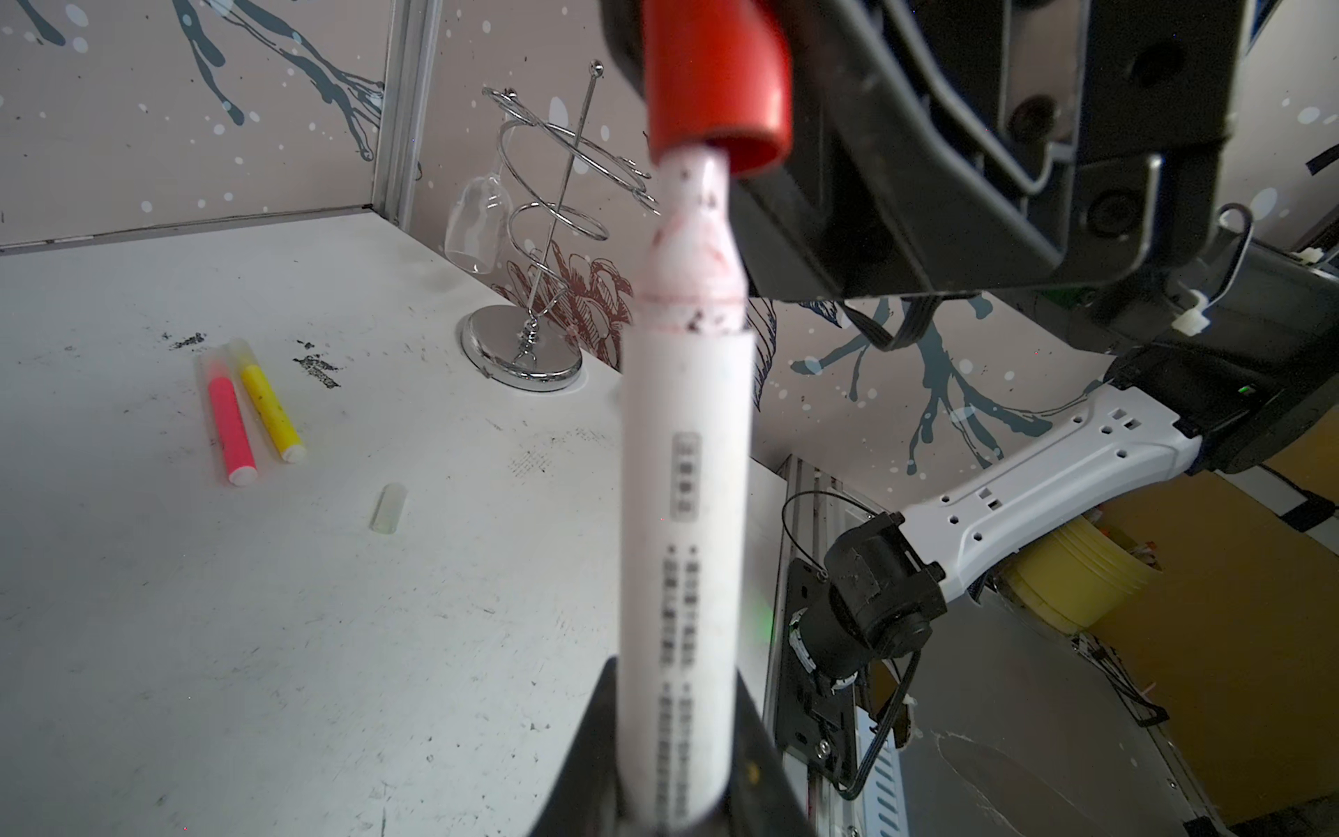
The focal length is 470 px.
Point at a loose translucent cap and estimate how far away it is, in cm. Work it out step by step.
Pixel: (389, 508)
Opposite edges: (380, 534), (396, 482)
Size in pixels = sqrt((396 - 380)^2 + (534 - 482)^2) = 54 px
Physical size ≈ 4.0 cm
Distance = focal length * physical size / size in pixels = 470 * 4.0 / 54 = 34.8 cm
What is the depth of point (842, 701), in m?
0.414
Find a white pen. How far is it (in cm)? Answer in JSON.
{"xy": [684, 471], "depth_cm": 5.0}
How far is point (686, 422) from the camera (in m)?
0.049
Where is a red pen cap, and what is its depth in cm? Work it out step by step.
Pixel: (713, 79)
Opposite edges: (645, 88), (791, 86)
Size in pixels = sqrt((791 - 645)^2 + (88 - 86)^2) = 146 px
Physical size ≈ 1.5 cm
Distance = focal length * physical size / size in pixels = 470 * 1.5 / 146 = 4.8 cm
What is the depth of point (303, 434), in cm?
38.2
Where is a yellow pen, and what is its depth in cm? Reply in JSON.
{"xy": [269, 405], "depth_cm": 37.0}
